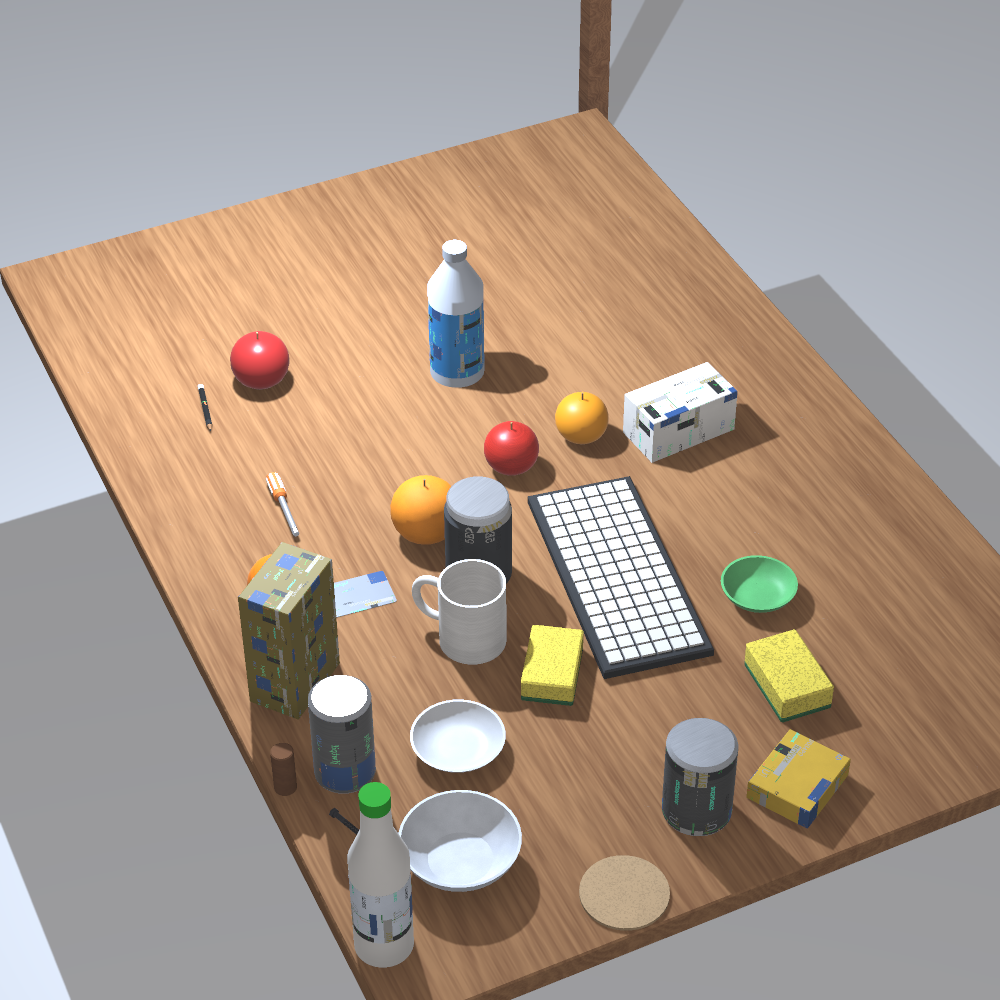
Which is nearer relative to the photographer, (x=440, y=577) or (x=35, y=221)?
(x=440, y=577)

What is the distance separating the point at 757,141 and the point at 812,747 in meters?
2.37

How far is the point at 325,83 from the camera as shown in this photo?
476.9cm

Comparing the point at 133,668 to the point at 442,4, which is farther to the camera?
the point at 442,4

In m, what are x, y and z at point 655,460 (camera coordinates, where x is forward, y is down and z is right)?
(2.833, -0.049, 0.191)

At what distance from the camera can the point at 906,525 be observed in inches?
108.26

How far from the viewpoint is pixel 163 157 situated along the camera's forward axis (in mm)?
4576

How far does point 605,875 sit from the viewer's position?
236.5 cm

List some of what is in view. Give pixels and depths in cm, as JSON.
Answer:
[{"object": "can", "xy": [342, 733], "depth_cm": 238.1}, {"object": "cylinder", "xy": [283, 769], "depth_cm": 241.8}]

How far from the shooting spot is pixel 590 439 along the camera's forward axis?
2.83 metres

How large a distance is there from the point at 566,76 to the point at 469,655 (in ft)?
8.04

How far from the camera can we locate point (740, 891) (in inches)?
92.73

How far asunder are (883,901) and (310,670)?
43.37 inches

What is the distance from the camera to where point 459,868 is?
2373 mm

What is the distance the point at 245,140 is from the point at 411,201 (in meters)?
1.47

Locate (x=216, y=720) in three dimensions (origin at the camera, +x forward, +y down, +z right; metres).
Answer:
(3.486, 0.334, -0.429)

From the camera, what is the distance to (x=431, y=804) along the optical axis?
2.40 metres

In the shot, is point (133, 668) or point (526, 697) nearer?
point (526, 697)
